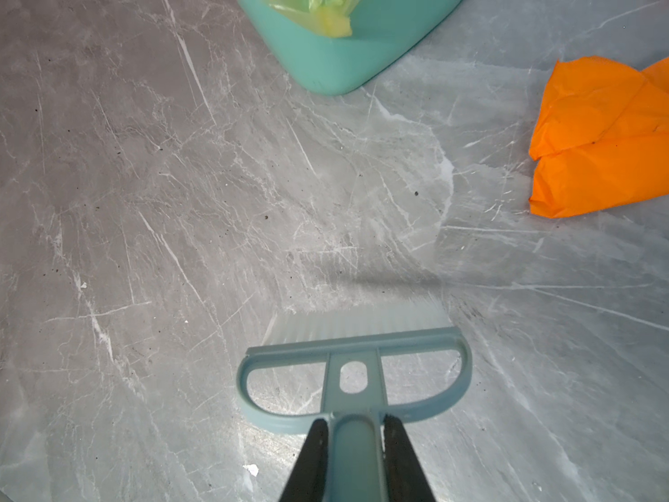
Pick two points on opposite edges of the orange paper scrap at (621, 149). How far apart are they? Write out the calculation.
Physical size ≈ 8.9 cm
Edge pixels: (601, 57), (633, 202)
Size in the image = √((633 - 601)² + (202 - 57)²) = 148 px
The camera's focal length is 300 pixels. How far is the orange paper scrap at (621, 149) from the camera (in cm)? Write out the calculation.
Distance from the camera = focal length · physical size / size in the image = 300 · 8.9 / 148 = 18.0 cm
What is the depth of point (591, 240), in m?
0.201
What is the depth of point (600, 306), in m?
0.193
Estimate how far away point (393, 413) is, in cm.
10.1
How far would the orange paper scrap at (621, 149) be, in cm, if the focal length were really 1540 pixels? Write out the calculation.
Distance from the camera = focal length · physical size / size in the image = 1540 · 8.9 / 148 = 92.6 cm
